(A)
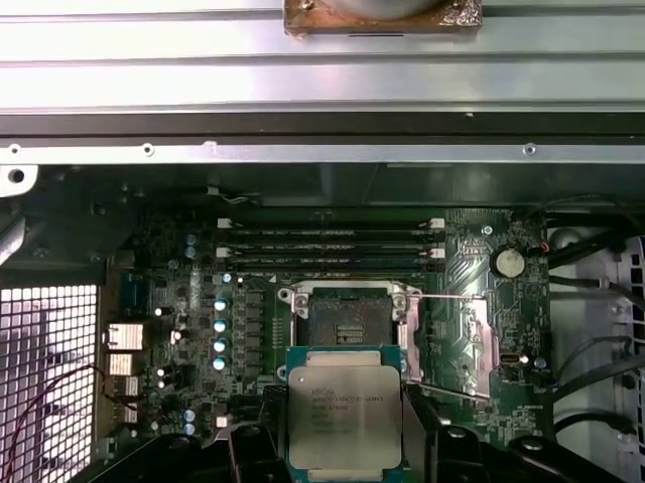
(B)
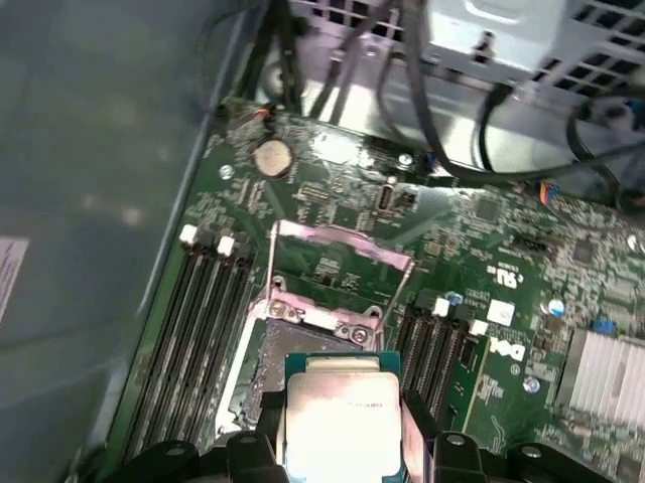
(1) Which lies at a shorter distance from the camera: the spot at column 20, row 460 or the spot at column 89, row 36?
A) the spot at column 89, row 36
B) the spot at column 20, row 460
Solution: A) the spot at column 89, row 36
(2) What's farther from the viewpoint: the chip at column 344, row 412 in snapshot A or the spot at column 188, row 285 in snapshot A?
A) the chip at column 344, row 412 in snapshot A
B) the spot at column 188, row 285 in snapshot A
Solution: B) the spot at column 188, row 285 in snapshot A
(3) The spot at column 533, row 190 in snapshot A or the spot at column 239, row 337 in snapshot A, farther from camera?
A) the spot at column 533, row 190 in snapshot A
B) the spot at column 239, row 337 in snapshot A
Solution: B) the spot at column 239, row 337 in snapshot A
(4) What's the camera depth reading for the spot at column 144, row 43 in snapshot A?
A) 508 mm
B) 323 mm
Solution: B) 323 mm
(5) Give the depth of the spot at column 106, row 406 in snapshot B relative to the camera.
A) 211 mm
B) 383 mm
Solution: A) 211 mm
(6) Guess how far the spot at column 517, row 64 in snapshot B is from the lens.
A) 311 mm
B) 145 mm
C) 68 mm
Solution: B) 145 mm
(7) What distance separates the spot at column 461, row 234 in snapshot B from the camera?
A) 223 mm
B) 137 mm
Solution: A) 223 mm
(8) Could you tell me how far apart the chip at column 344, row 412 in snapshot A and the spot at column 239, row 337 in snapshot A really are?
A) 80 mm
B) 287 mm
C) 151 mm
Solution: C) 151 mm
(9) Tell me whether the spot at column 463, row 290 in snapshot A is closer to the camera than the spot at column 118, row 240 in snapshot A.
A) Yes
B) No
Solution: B) No
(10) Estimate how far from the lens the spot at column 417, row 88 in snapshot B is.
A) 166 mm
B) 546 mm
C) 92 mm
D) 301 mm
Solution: A) 166 mm
